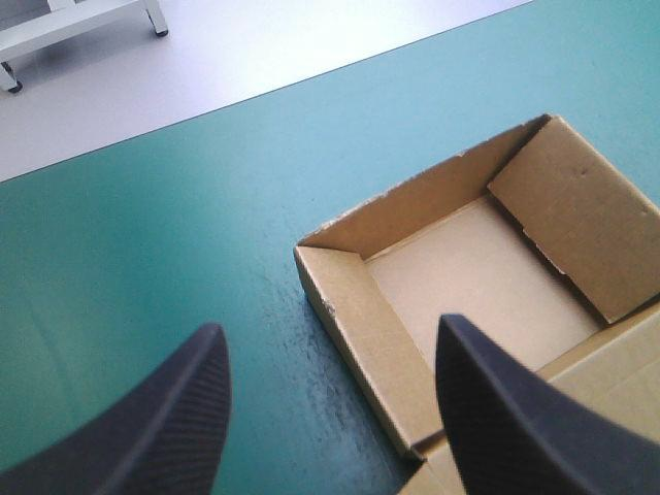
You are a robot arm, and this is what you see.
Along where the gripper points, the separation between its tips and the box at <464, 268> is 38 cm.
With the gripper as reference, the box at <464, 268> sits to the right.
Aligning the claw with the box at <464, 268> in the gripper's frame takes 14 cm right and 16 cm down.
